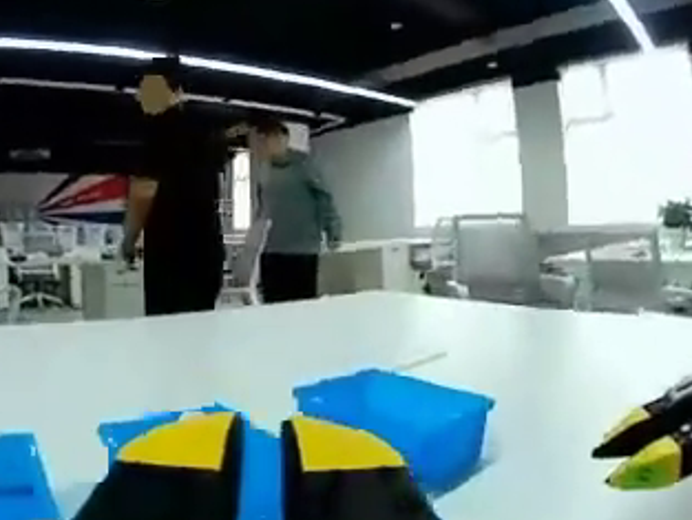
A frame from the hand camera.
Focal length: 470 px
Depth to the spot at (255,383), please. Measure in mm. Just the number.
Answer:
620
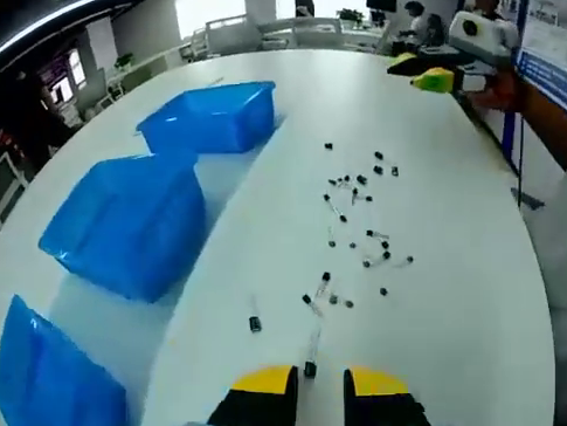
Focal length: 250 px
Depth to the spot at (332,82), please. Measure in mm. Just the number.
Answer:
459
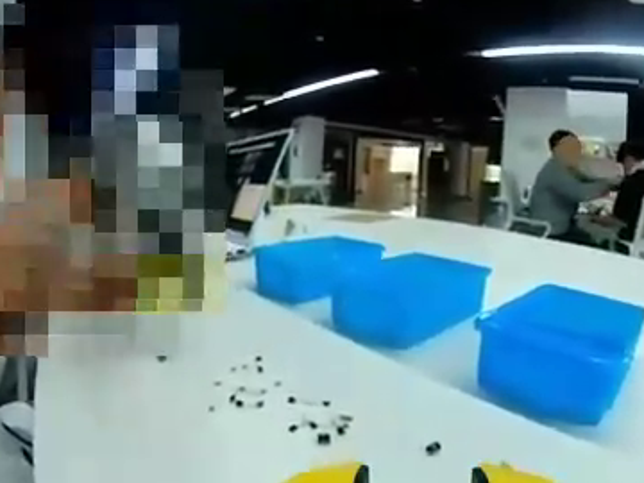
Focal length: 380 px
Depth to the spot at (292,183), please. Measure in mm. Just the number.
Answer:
4980
